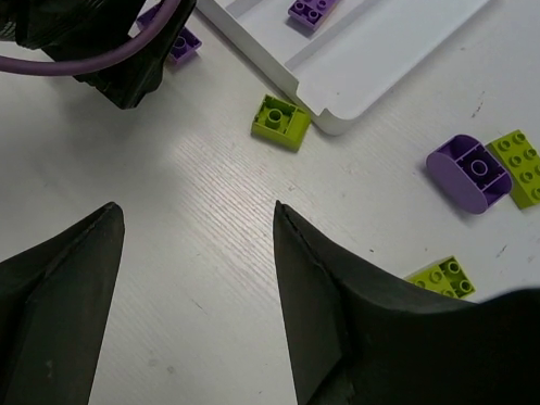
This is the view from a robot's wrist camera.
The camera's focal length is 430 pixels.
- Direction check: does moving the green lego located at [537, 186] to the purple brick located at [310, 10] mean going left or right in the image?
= left
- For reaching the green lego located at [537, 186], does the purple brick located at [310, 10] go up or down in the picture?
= down
